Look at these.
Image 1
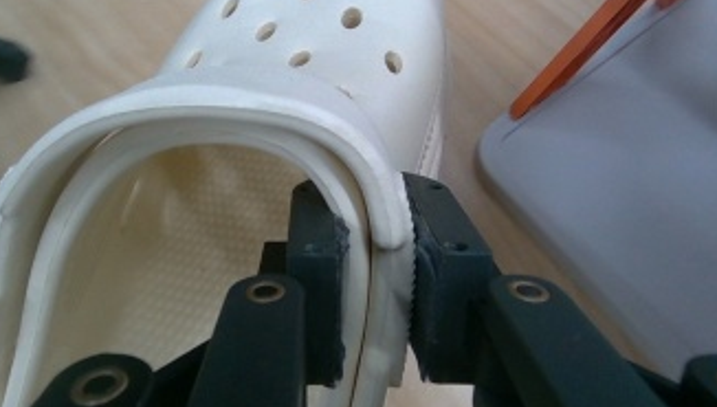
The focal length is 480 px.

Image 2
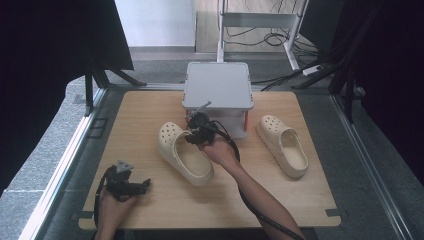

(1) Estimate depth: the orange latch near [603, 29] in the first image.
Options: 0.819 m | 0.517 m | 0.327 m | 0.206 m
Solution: 0.206 m
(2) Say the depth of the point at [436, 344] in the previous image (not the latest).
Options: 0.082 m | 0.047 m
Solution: 0.082 m
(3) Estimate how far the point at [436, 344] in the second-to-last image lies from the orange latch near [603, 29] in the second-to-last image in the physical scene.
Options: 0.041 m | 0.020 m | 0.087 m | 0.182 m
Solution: 0.182 m
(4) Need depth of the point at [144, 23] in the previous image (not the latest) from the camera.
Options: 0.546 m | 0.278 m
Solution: 0.278 m
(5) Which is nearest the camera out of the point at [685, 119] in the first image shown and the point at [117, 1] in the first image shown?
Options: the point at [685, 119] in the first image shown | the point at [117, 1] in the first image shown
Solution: the point at [685, 119] in the first image shown
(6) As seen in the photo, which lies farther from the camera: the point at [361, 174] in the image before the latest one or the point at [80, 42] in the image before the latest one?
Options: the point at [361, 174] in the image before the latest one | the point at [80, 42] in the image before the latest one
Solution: the point at [80, 42] in the image before the latest one
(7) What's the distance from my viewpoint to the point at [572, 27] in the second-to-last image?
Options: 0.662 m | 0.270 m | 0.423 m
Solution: 0.270 m
